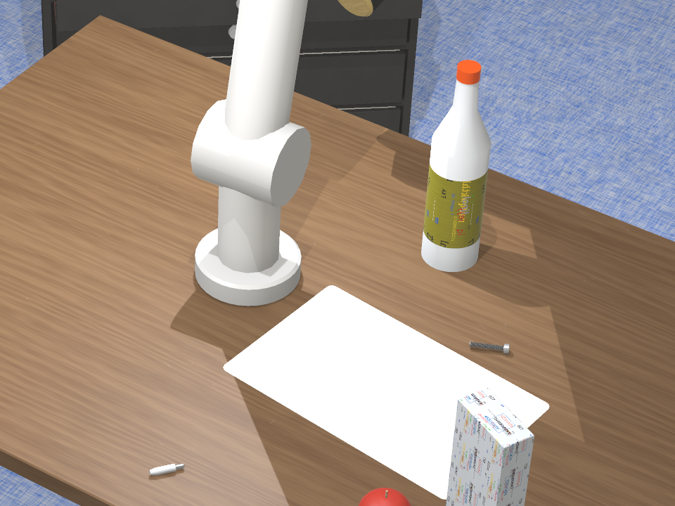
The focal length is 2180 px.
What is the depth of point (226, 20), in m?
4.175
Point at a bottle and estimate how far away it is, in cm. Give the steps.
Pixel: (457, 179)
Edges: (430, 163), (487, 168)
Apparent span = sqrt((487 - 430)^2 + (168 - 163)^2) = 57 px
True span: about 7.4 cm
Depth = focal length * true span / apparent span = 2180 * 7.4 / 57 = 283.0 cm
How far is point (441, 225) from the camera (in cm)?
283.0
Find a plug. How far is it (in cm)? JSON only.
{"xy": [166, 469], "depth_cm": 255.1}
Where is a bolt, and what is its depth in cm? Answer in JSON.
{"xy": [491, 346], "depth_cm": 274.9}
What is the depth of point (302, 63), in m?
4.408
